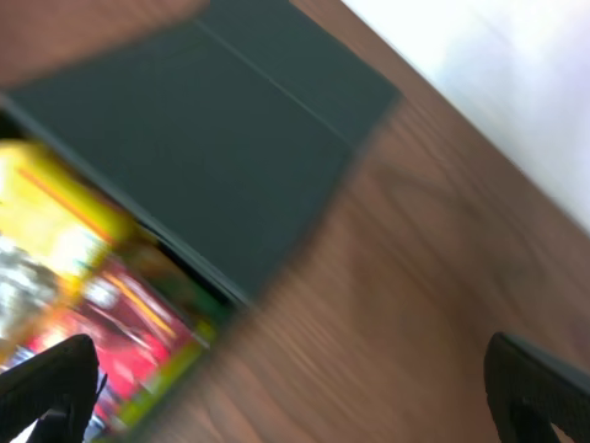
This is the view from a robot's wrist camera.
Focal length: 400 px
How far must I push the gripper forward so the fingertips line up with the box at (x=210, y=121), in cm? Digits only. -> 23.5
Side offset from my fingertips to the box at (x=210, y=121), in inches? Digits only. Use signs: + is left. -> 2.3
